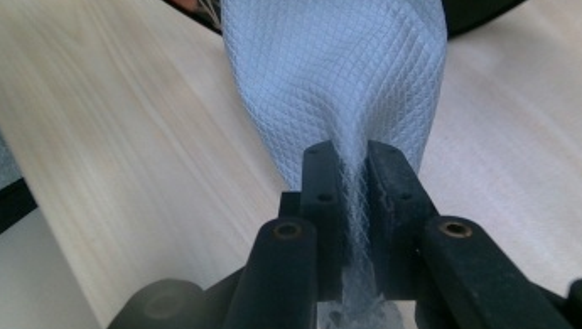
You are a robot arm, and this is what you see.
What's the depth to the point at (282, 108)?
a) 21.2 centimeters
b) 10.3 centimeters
b
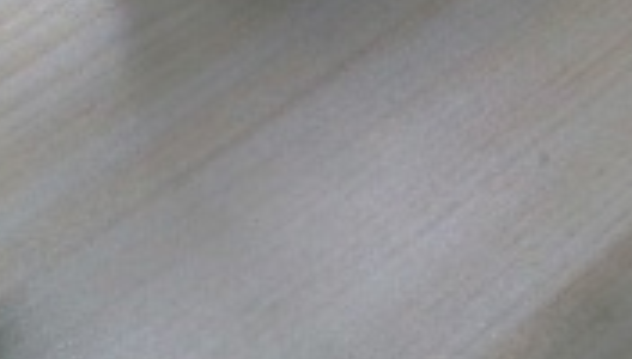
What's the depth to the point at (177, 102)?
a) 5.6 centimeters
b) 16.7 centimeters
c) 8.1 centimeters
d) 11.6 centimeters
d
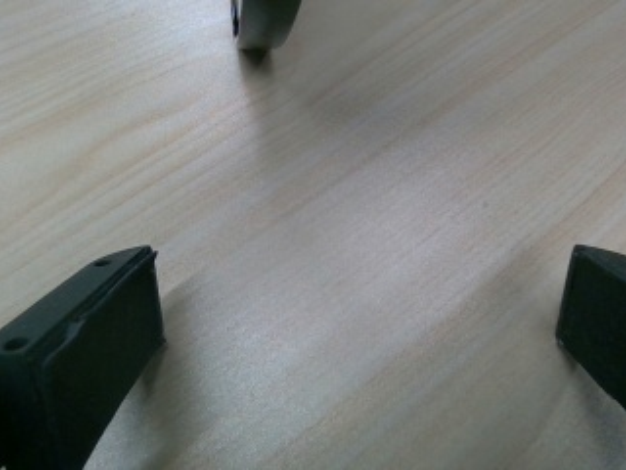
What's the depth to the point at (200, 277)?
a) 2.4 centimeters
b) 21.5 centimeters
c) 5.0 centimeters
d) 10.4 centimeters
d
